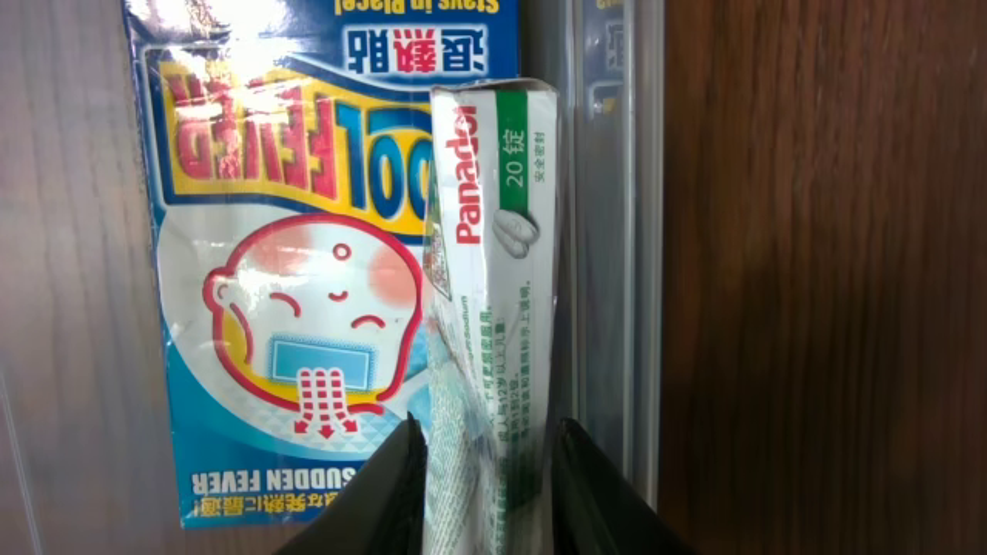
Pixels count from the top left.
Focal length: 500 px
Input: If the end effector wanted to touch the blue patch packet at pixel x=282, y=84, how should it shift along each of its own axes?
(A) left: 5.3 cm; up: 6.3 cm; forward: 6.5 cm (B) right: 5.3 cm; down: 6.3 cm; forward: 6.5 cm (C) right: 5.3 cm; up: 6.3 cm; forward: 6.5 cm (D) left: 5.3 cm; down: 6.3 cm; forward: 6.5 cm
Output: A
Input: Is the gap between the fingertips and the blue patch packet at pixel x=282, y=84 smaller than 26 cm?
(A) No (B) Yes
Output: B
